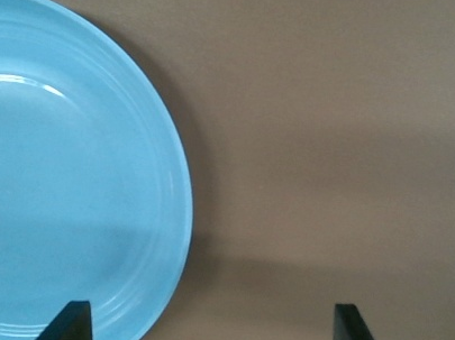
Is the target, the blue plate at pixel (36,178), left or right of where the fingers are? left
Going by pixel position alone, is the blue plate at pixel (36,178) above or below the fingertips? above
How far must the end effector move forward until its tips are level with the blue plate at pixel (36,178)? 2.5 inches
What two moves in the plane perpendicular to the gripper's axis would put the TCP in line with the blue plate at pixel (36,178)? 3.8 inches to the left, 1.6 inches up
